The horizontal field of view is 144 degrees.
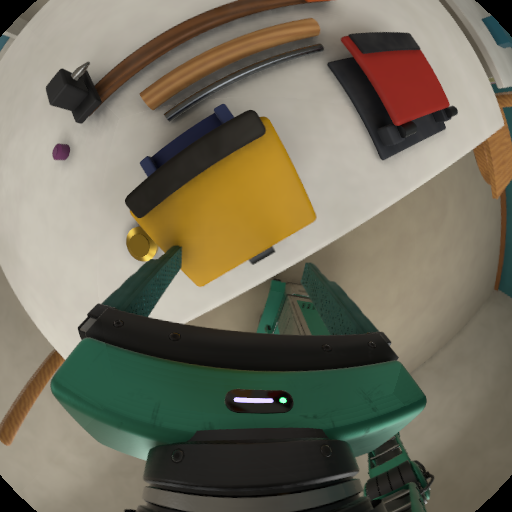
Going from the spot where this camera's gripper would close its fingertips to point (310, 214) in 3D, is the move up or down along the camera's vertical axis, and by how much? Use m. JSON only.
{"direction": "up", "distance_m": 0.053}

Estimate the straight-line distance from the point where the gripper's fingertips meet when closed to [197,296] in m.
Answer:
0.151

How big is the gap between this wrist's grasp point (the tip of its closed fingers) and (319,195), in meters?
0.157

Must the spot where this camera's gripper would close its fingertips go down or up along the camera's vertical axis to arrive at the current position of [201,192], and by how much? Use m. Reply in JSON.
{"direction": "up", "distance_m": 0.067}

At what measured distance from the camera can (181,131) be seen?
23.2cm

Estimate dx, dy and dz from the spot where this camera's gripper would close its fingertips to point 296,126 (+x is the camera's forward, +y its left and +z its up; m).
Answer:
(0.031, -0.069, 0.189)

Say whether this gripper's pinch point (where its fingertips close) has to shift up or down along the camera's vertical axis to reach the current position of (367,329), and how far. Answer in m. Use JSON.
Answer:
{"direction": "down", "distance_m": 0.034}

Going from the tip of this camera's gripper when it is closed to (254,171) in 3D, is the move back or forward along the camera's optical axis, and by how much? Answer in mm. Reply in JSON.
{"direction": "back", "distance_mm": 36}

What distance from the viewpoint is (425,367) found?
1880 millimetres

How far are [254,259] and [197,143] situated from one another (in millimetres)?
134

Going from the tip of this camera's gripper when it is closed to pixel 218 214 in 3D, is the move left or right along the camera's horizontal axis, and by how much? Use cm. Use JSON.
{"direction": "left", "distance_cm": 2.3}

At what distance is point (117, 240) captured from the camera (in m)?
0.279

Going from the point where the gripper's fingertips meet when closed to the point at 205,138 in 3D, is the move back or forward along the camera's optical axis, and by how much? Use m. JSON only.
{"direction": "back", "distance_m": 0.069}

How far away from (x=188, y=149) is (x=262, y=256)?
135 millimetres

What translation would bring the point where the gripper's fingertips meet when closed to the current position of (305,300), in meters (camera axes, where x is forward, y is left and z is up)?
(0.851, -0.281, -0.231)

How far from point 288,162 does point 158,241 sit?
0.486 ft

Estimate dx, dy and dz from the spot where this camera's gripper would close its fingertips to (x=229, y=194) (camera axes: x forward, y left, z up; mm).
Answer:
(-29, 11, 66)

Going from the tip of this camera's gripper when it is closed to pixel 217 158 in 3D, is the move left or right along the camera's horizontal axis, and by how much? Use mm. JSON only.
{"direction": "left", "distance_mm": 18}

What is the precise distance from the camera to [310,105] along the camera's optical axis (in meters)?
0.227

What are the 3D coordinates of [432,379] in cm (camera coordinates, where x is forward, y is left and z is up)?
(166.0, -243.2, -170.2)
